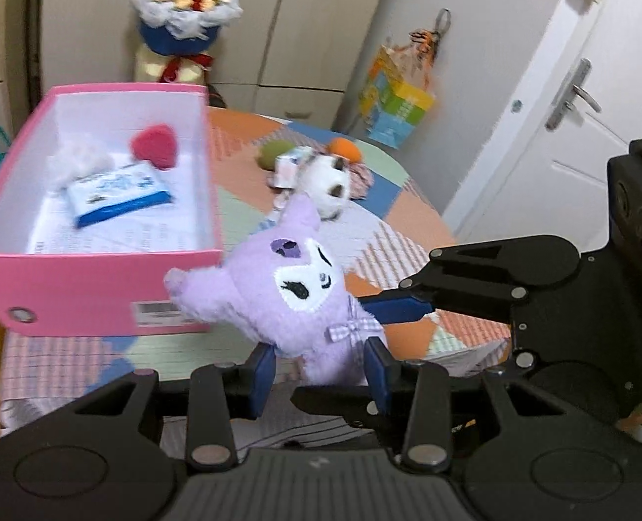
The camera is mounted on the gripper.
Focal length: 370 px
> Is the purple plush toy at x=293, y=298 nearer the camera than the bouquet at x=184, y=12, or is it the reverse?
purple plush toy
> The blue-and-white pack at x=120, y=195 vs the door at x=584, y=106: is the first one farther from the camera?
no
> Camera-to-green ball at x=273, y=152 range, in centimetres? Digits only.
49.8
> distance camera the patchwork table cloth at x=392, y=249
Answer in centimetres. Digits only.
48.5
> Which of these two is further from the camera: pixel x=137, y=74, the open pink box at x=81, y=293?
pixel x=137, y=74
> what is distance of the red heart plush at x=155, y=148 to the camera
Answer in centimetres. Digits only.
41.3
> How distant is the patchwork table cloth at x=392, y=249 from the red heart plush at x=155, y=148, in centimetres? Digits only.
33.4
